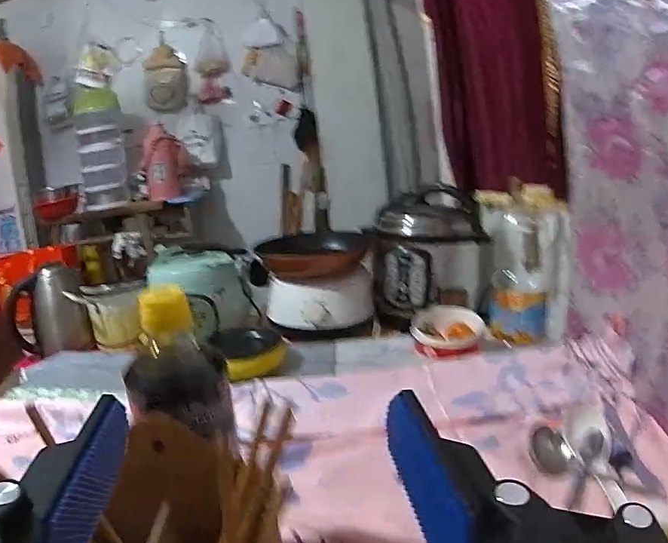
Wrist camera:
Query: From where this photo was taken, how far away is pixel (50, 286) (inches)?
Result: 36.3 inches
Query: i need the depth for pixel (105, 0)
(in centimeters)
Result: 211.0 centimeters
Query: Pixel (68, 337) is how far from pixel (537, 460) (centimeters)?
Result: 97.2 centimeters
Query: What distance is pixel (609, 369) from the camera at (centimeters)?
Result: 59.9 centimeters
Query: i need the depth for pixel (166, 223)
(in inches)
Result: 84.3 inches
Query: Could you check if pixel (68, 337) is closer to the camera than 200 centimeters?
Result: yes
